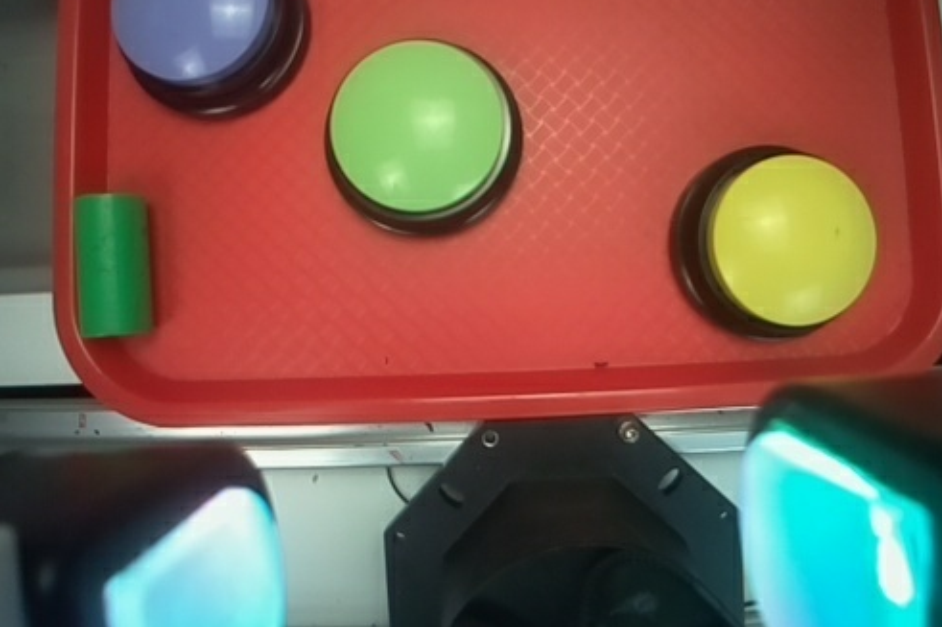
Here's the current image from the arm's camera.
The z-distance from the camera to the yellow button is 25.4 cm.
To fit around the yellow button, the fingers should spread 6.9 cm.
